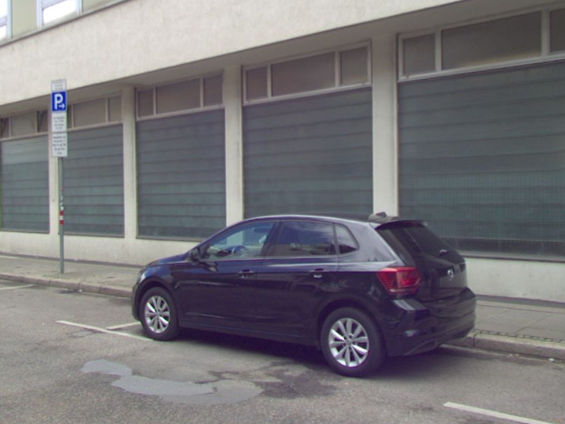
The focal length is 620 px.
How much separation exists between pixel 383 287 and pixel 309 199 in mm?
5975

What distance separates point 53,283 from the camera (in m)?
12.0

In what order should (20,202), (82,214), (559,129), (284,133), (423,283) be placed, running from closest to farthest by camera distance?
(423,283) → (559,129) → (284,133) → (82,214) → (20,202)

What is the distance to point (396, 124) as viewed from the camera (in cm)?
988

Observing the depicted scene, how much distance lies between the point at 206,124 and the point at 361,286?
8013 millimetres

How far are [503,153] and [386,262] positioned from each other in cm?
425

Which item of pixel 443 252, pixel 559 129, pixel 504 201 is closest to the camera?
pixel 443 252

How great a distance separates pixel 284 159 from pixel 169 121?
3.30 meters

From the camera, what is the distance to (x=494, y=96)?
8951 mm

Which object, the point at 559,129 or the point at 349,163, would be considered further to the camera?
the point at 349,163

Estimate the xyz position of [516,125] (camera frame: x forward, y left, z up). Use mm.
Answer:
(8846, -3279, 1175)

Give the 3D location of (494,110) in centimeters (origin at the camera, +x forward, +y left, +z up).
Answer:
(895, -301, 140)

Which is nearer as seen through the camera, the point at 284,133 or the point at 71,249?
the point at 284,133

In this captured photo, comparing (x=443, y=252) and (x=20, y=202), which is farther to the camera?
(x=20, y=202)

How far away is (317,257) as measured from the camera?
18.9ft

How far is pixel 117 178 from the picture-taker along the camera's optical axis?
14.6 metres

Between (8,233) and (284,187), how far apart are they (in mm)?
10635

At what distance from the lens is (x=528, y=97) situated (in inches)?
342

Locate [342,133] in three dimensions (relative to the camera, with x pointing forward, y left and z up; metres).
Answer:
(10.61, -1.01, 1.31)

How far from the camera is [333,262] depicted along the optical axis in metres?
5.65

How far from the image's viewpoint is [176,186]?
13.3 meters

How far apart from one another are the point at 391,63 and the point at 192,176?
5000mm

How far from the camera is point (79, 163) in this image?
15.6 meters
